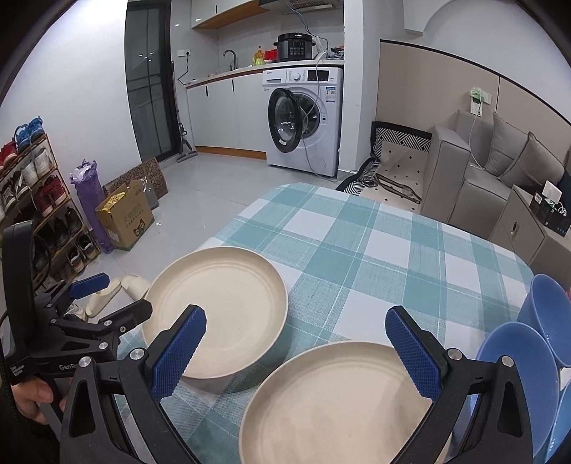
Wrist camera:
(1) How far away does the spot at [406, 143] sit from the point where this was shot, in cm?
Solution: 155.5 cm.
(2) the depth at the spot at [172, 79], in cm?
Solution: 154.6 cm.
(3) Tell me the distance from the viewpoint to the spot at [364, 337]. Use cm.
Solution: 23.6 cm.
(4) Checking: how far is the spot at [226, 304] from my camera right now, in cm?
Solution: 26.9 cm.
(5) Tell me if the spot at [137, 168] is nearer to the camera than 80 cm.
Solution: No.
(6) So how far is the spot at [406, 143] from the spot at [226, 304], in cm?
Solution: 191.8 cm.
